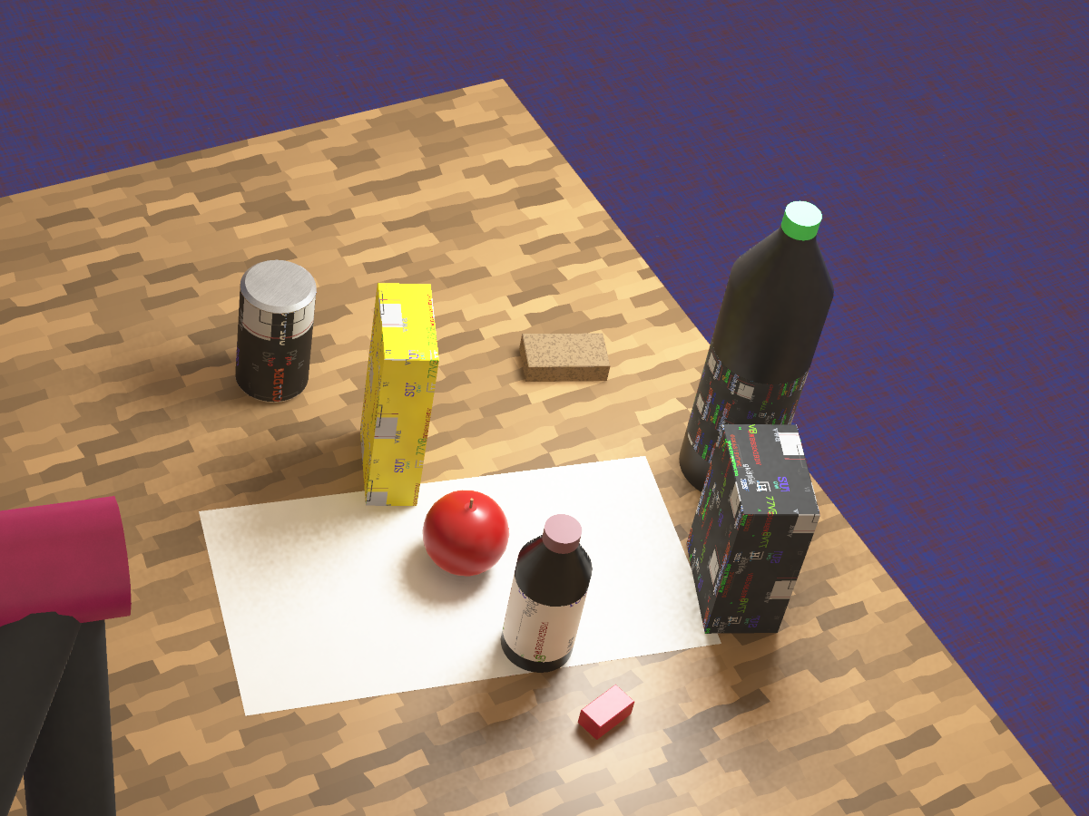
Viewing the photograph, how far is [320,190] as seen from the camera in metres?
2.16

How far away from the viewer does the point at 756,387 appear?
6.051 feet

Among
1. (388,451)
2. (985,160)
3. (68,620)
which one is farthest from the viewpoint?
(985,160)

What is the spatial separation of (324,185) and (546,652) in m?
0.61

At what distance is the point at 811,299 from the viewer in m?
1.78

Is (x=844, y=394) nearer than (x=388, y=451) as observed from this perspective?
No

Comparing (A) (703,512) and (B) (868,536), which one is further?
(B) (868,536)

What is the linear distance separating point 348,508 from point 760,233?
177.2cm

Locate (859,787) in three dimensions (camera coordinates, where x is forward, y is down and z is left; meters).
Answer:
(1.762, 0.308, -0.256)

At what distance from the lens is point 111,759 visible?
1.35m

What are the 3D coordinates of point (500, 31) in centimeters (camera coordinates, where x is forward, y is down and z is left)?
(380.3, -66.1, 7.7)

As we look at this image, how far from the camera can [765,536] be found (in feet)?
5.76

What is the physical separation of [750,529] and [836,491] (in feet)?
4.76

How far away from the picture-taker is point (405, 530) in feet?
6.16

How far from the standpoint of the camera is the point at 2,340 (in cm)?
196.1

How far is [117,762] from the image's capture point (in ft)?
5.51

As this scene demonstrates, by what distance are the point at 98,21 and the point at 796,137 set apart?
120.1 cm
